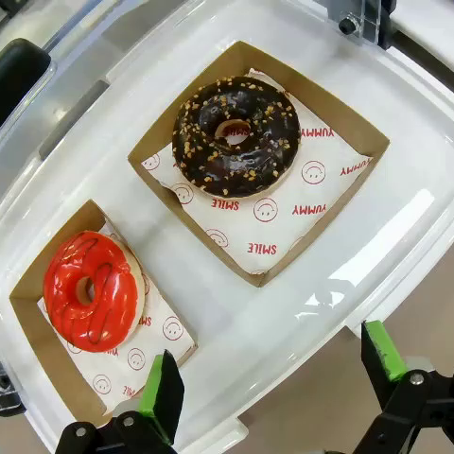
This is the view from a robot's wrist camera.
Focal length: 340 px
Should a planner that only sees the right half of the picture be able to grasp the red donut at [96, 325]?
no
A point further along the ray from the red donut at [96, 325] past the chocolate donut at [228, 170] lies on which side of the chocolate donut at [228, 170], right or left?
right
